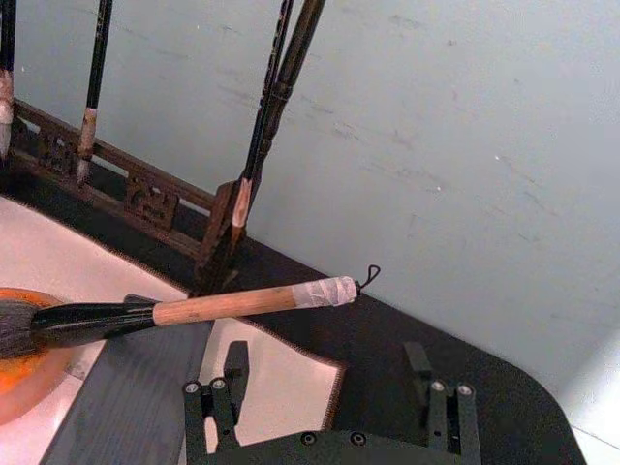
Input: What's the distance from my viewpoint to the brush at <224, 305>, in mm?
Output: 212mm
Input: what's the real distance the point at <520, 326> to the brush at <224, 305>
I need it in mm.
Output: 387mm
Input: Estimate the distance from the camera to the point at <211, 159>. I need it in mm.
Output: 479mm
Input: Camera-to-point at <520, 326> range, in mm?
Output: 448mm
